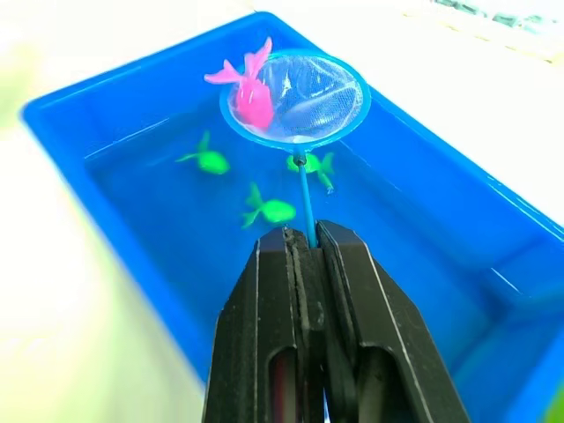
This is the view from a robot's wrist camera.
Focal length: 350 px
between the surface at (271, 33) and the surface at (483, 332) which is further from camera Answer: As for the surface at (271, 33) and the surface at (483, 332), the farther away is the surface at (271, 33).
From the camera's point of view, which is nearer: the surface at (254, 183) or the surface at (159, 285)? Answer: Comparing the surface at (254, 183) and the surface at (159, 285), the smaller distance from the camera belongs to the surface at (159, 285).
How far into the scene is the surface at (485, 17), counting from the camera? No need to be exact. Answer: From the lens, the surface at (485, 17) is about 46 centimeters away.
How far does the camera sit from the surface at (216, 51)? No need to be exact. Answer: The estimated depth of the surface at (216, 51) from the camera is 25 centimeters.
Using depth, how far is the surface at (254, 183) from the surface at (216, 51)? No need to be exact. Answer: The surface at (216, 51) lies at a distance from the surface at (254, 183) of about 10 centimeters.
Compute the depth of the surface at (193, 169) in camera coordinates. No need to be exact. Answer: The estimated depth of the surface at (193, 169) from the camera is 25 centimeters.
